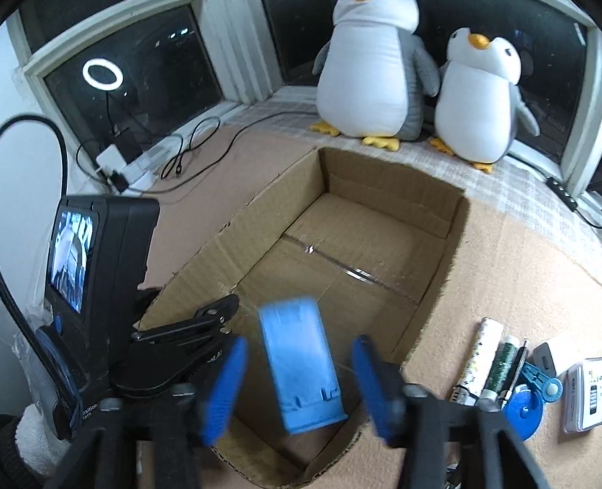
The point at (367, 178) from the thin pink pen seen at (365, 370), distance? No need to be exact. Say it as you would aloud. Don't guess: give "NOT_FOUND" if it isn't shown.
NOT_FOUND
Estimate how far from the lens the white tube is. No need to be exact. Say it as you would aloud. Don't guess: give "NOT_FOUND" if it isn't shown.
fifteen centimetres
